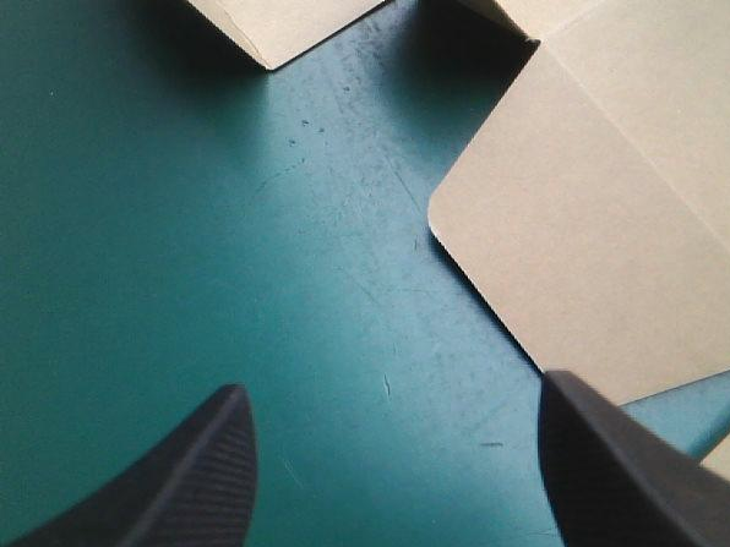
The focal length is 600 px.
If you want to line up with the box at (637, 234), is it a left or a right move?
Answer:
right
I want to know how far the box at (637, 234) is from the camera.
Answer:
~0.285 metres
